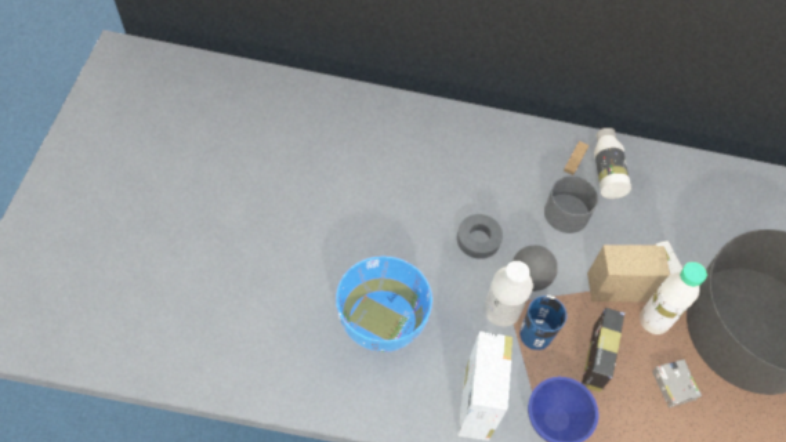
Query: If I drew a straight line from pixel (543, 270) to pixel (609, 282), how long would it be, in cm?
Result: 9.4 cm
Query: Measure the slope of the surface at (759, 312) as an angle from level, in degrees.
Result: 0 deg
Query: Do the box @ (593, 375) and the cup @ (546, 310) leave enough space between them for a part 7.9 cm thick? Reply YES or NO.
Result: NO
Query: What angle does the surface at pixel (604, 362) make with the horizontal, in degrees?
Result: 0 deg
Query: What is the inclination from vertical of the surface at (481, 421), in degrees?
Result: 0 deg
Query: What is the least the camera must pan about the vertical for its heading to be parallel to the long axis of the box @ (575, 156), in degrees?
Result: 24 deg
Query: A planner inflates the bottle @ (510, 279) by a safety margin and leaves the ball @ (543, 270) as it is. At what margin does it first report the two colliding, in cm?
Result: 0.7 cm
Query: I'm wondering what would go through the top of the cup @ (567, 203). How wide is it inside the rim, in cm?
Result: 6.9 cm
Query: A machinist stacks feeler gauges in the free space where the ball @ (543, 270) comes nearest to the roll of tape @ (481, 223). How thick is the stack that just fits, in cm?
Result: 3.3 cm
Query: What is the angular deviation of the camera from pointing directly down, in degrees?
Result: 33 deg
